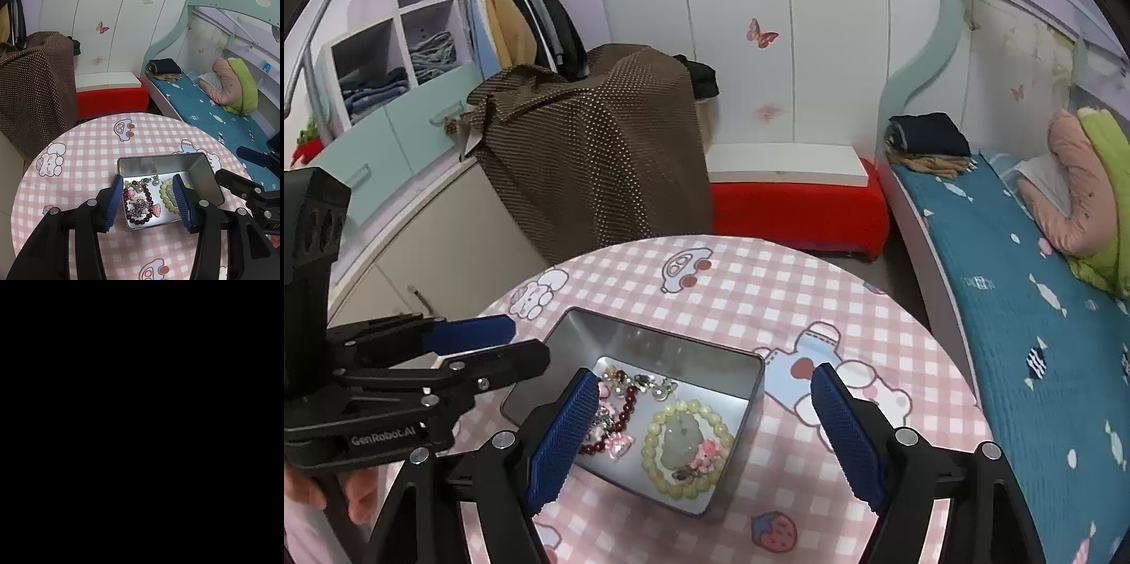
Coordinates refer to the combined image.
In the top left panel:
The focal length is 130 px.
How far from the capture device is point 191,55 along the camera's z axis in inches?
53.29

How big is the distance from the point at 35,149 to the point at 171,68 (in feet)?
4.460

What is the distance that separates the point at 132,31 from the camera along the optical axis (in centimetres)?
98.8

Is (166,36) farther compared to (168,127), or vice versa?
(166,36)

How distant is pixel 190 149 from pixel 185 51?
1550mm

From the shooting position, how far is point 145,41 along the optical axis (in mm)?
1104

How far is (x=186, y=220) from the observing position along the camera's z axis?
0.067 meters

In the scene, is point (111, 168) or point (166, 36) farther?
point (166, 36)

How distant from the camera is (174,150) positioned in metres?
0.289

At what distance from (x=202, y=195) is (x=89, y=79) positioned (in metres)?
1.288

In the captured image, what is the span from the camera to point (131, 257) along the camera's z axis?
5.48 inches

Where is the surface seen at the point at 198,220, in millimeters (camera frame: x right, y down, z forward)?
(34, 48, 63)

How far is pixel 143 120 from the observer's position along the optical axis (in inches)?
13.30

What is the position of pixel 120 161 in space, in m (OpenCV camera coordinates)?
(-0.026, 0.029, 0.180)

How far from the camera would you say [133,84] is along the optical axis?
1172 millimetres

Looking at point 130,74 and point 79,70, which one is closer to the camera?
point 79,70

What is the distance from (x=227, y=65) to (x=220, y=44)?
2.108 ft

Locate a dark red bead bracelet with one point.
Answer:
[146,207]
